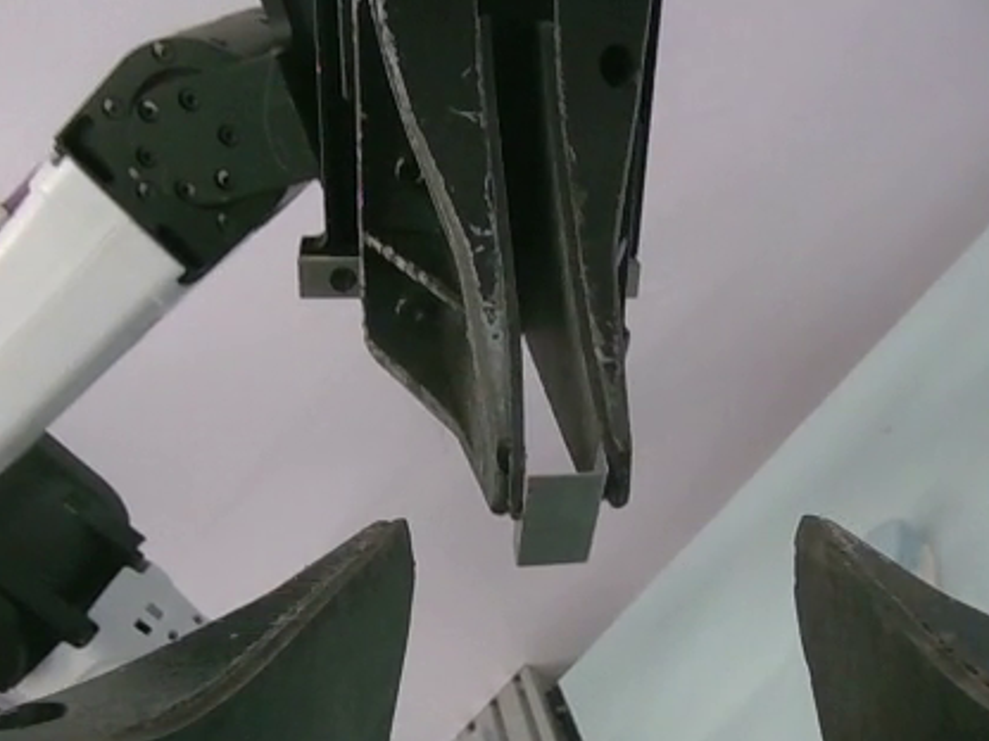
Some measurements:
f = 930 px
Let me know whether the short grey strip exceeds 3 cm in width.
No.
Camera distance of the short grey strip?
It's roughly 15 cm from the lens.
